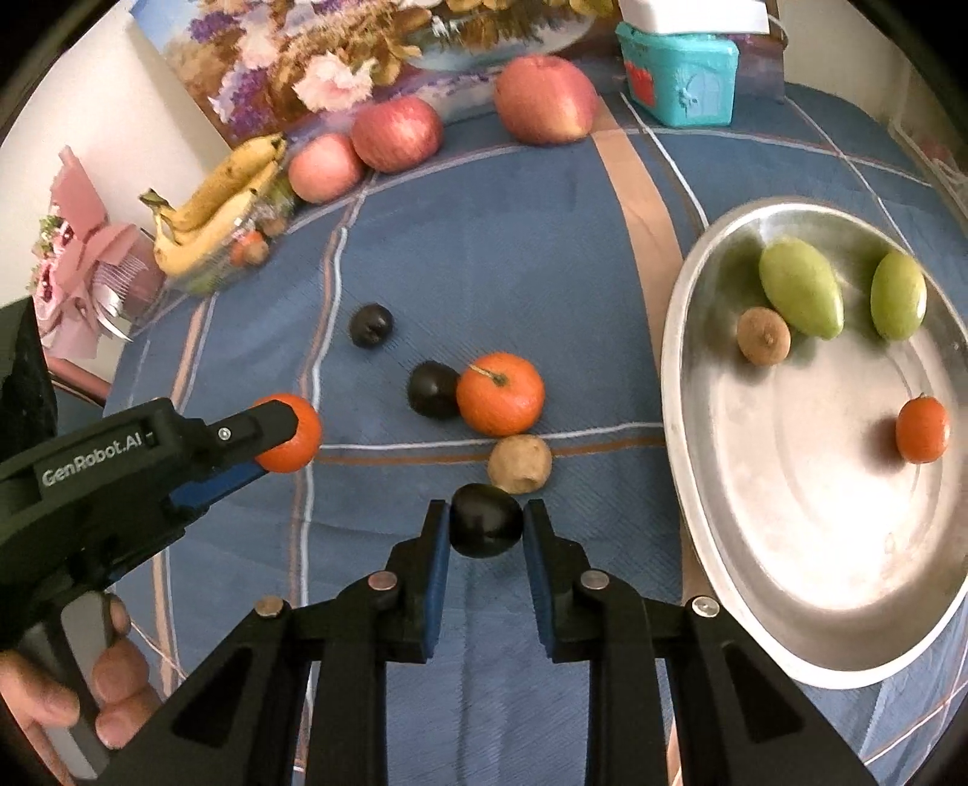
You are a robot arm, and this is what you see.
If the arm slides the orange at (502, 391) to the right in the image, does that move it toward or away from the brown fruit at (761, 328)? toward
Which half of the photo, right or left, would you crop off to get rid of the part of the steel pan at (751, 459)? right
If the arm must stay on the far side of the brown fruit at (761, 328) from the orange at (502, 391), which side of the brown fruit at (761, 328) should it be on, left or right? right
